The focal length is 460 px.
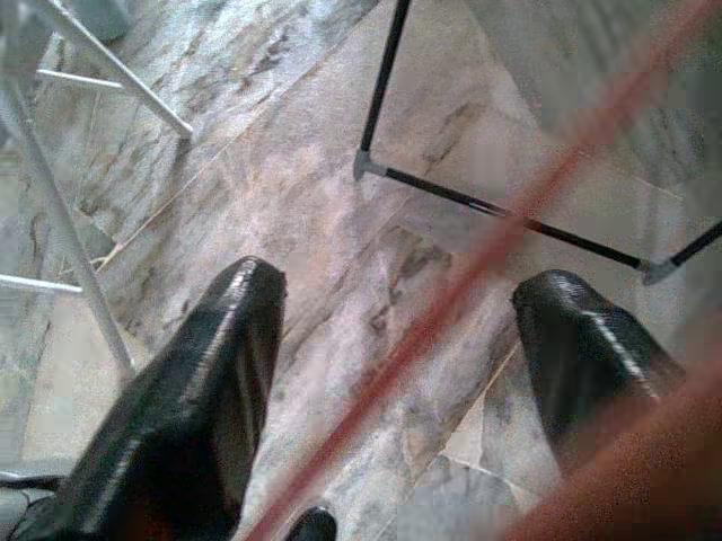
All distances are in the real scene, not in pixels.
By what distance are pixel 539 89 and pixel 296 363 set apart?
26.20 inches

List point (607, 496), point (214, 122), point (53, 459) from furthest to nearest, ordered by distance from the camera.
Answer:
point (214, 122)
point (53, 459)
point (607, 496)

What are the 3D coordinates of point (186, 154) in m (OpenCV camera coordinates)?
(-0.295, -0.193, 0.781)

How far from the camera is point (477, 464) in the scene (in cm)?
69.5

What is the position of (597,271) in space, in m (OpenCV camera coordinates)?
(0.407, 0.005, 0.783)

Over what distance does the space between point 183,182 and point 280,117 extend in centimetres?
20.1

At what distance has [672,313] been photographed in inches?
30.52

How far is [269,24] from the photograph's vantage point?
2.797 feet

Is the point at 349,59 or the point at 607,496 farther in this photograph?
the point at 349,59

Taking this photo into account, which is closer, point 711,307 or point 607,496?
point 607,496

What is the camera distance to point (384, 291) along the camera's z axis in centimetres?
74.8

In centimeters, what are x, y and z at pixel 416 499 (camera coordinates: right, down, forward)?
(8.4, 34.2, 67.6)

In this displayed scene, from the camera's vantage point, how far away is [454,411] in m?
0.711

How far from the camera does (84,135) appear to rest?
2.542 feet

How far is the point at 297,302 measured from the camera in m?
0.734

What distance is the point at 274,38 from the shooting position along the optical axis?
0.846 meters

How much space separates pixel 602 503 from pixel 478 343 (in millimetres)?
698

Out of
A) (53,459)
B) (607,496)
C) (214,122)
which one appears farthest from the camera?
(214,122)

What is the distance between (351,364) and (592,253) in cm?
45.6

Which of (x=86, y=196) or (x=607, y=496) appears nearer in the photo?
(x=607, y=496)

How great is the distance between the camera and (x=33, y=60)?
0.404 metres

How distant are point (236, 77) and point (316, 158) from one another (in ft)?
0.701

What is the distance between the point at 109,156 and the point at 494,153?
2.178 feet
